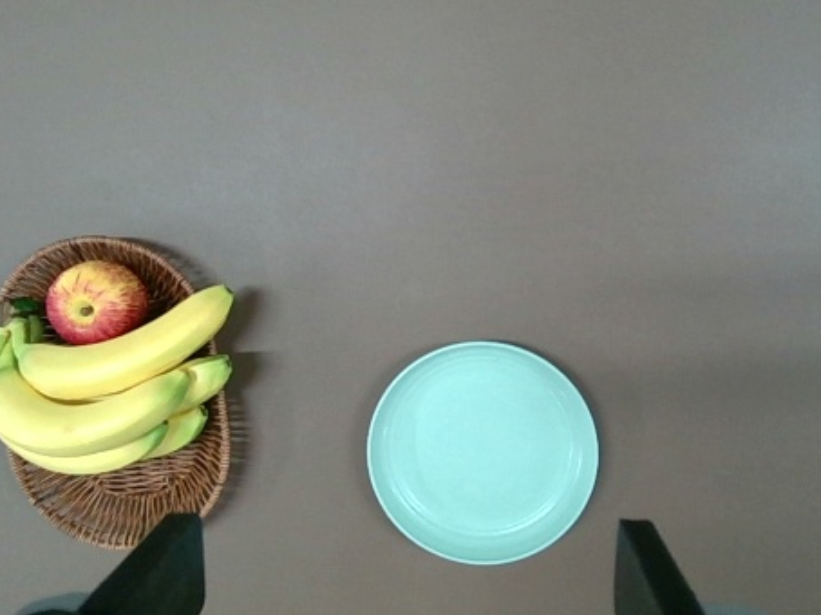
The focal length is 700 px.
comparing the mint-green plate at pixel (483, 444) and the apple, the one that's actually smaller is the apple.
The mint-green plate at pixel (483, 444) is placed, relative to the apple, to the right in this shot.
the on-screen vertical direction for getting the wicker basket at pixel (107, 510) to the apple is up
the on-screen vertical direction for getting the mint-green plate at pixel (483, 444) to the apple is up
In order to be centred horizontally, the wicker basket at pixel (107, 510) would have to be shifted to the right.
